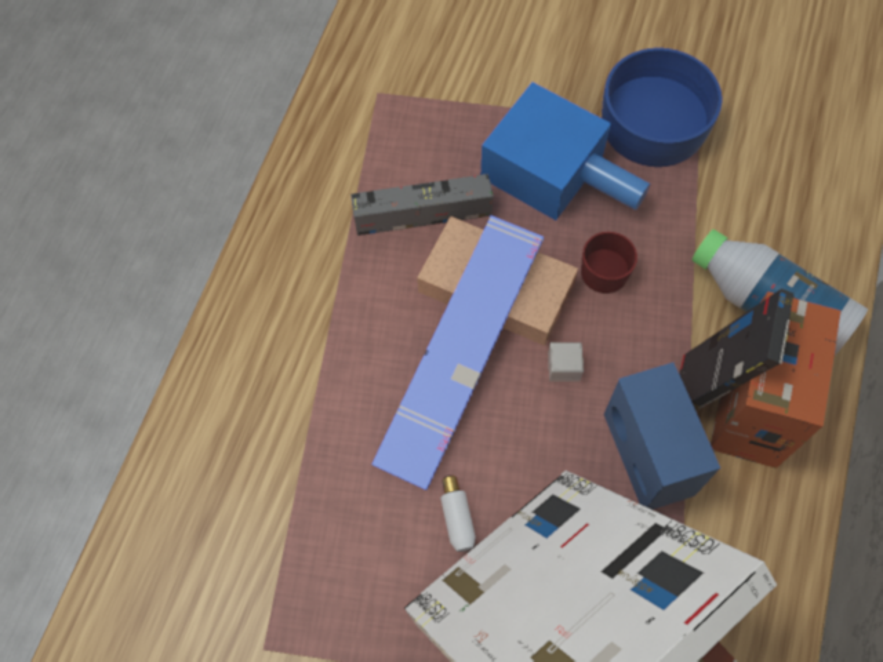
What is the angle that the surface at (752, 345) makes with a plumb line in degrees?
14 deg
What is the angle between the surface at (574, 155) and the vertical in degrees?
89 deg
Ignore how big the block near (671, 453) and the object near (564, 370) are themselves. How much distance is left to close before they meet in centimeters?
3.1 cm
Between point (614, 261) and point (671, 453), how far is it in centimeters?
19.6 cm
